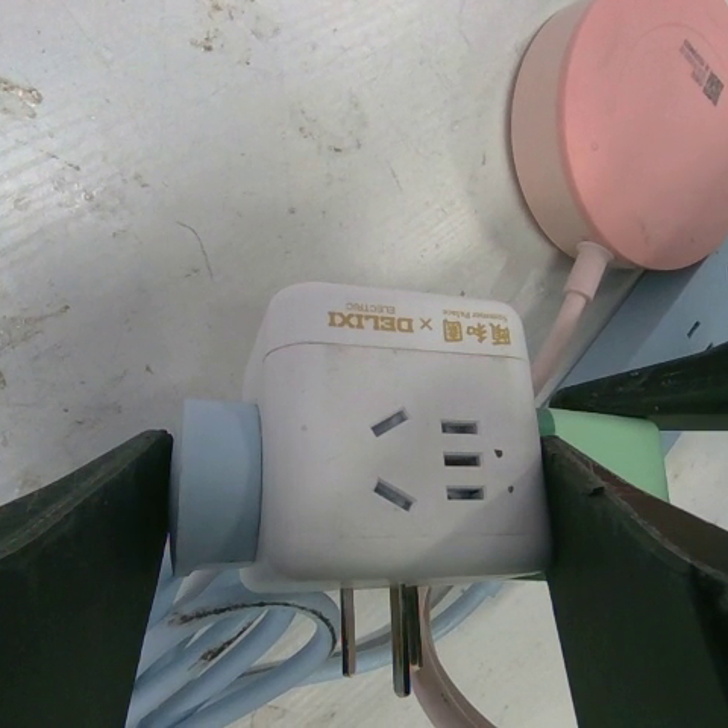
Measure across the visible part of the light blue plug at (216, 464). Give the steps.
Actual size ≈ 3.0 cm
Edge pixels: (216, 402), (216, 566)
Apparent size = 566 - 402 = 164 px
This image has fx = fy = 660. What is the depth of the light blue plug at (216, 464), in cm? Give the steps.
Depth = focal length · actual size / apparent size = 660 · 3.0 / 164 = 12.1 cm
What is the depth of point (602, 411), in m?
0.170
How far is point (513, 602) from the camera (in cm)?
27.0
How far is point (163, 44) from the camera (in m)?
0.180
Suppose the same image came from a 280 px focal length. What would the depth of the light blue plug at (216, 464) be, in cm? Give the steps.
Depth = focal length · actual size / apparent size = 280 · 3.0 / 164 = 5.1 cm
